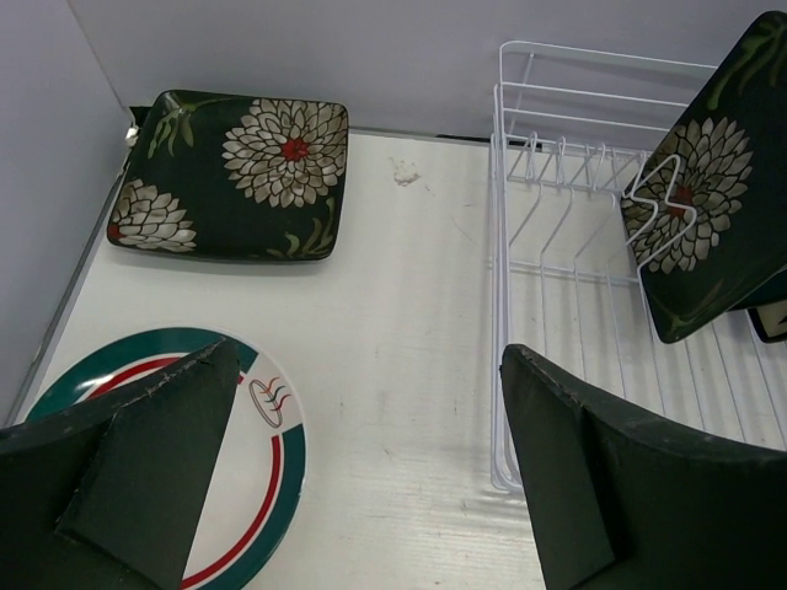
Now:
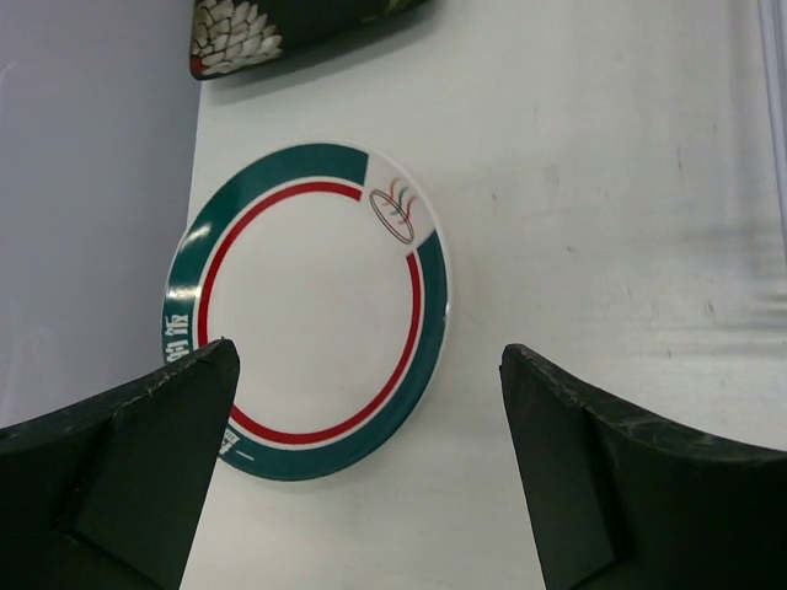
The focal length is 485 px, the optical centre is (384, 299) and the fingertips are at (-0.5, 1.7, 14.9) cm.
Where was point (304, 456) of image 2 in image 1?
out of view
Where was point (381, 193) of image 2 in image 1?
[261, 384]
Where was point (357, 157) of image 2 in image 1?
[248, 353]
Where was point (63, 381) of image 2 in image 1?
out of view
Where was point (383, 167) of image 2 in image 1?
[267, 366]
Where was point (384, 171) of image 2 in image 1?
[268, 369]
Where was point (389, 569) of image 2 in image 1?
out of view
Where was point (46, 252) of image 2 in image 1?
out of view
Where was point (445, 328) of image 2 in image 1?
[300, 500]
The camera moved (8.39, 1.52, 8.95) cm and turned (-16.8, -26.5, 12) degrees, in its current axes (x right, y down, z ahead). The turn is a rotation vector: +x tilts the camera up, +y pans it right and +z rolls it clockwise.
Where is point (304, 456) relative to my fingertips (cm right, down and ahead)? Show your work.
Match in image 1: out of view, so can't triangulate
Depth by eye ≈ 26.2 cm
Right of the camera = (x - centre x) * depth / focal length = (304 - 384) * 26.2 / 485 = -4.3 cm
Down from the camera = (y - centre y) * depth / focal length = (456 - 299) * 26.2 / 485 = 8.5 cm
Offset = (right, down, depth) - fingertips = (-4.3, 8.5, 26.2) - (-0.5, 1.7, 14.9) = (-3.8, 6.8, 11.3) cm
If I closed now, would that point be between the fingertips? no
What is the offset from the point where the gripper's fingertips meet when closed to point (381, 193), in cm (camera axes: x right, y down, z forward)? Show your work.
Match in image 1: (261, 384)
Lens distortion: small
Corrected for the turn = (261, 384) rotated by (16.8, 26.5, -12) degrees = (495, 239)
Shift in x = 495 - 381 = 114 px
Pixels from centre = 495 - 384 = 111 px
Depth = (focal length * move right - pixels from centre * move ahead) / shift = (485 * 8.39 - 111 * 8.95) / 114 = (4069.15 - 993.45) / 114 = 3075.7 / 114 = 27.0 cm
Right of the camera = (x - centre x) * depth / focal length = (381 - 384) * 27.0 / 485 = -0.2 cm
Down from the camera = (y - centre y) * depth / focal length = (193 - 299) * 27.0 / 485 = -5.9 cm
Offset = (right, down, depth) - fingertips = (-0.2, -5.9, 27.0) - (-0.5, 1.7, 14.9) = (0.3, -7.6, 12.1) cm
If I closed now, would that point be between the fingertips? no
